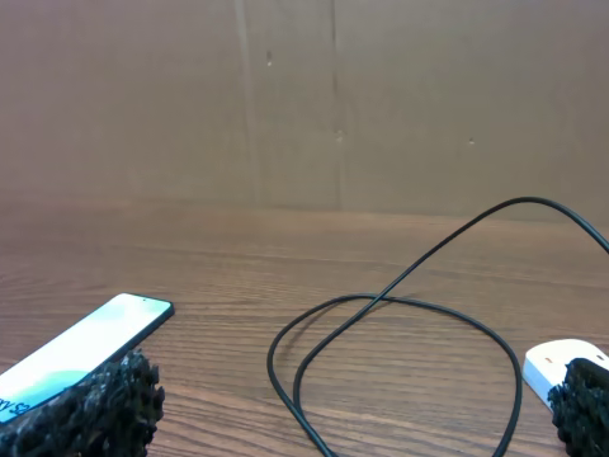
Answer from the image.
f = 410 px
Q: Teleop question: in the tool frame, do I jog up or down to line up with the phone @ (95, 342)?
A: down
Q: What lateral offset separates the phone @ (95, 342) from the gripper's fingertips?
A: left 24.7 centimeters
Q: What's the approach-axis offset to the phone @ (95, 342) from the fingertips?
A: 22.2 centimeters
